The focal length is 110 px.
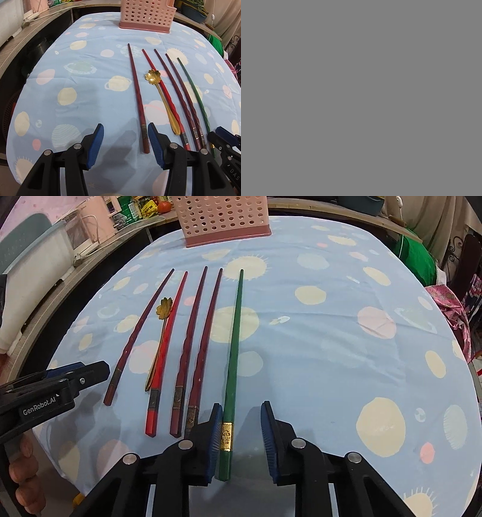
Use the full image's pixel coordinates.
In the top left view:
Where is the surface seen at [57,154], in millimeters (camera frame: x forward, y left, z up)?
(71, 54, -47)

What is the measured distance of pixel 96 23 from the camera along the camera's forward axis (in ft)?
1.05

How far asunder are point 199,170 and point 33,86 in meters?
0.27

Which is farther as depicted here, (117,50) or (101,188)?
(117,50)

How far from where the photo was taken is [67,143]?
0.12m

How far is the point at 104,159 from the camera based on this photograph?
11.7 centimetres

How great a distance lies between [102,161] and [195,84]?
224 mm

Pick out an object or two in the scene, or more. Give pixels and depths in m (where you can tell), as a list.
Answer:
- gold flower-bowl spoon (152, 75): 0.180 m
- blue planet-print cloth (72, 92): 0.164 m
- wooden counter (20, 35)
- upright pink perforated utensil basket (146, 11): 0.241 m

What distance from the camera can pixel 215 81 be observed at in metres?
0.20

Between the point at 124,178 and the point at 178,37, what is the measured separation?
42.3cm

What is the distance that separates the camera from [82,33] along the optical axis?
0.886 feet

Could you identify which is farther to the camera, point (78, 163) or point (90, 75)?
point (90, 75)

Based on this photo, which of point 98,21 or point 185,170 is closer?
point 185,170

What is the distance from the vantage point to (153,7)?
227mm

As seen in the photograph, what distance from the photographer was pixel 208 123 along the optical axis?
14.2cm

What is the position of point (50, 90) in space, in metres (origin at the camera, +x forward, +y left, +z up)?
(0.163, 0.124, 0.013)

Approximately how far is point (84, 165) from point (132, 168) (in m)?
0.07

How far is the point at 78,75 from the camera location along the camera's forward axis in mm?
182
